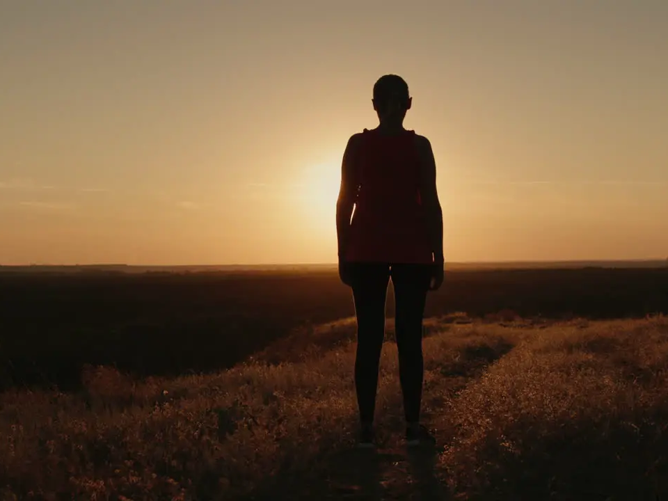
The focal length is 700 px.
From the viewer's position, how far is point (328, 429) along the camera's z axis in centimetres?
485

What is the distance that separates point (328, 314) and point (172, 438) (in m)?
45.7

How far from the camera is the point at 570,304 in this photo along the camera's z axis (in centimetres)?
4820

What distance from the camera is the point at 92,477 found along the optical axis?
3.94 metres

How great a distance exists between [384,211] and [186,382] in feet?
18.9

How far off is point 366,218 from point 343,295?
7070cm

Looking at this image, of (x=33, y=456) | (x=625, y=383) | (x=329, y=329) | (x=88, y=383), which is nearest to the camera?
(x=33, y=456)

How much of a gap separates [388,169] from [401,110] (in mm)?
409

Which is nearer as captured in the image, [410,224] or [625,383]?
[410,224]

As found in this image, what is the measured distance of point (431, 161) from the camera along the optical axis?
4.58 m

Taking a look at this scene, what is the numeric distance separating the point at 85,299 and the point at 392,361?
227ft

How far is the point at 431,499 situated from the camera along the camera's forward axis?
353 cm

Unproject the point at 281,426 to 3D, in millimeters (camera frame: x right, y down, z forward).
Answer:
(-371, 1245, 4949)

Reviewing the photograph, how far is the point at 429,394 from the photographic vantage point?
6.71m

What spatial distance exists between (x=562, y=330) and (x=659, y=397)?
483 inches

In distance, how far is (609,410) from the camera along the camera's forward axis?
4.58 meters

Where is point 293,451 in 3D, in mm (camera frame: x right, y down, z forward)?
(-253, 1244, 4346)

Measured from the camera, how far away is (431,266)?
14.9 feet

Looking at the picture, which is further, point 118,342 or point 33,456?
point 118,342

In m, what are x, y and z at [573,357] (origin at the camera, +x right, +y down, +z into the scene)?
(2.72, 1.22, 8.08)

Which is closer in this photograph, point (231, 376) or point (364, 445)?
point (364, 445)

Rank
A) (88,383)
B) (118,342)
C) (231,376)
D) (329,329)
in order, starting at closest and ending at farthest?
(231,376) → (88,383) → (329,329) → (118,342)

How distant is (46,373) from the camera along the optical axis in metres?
26.0
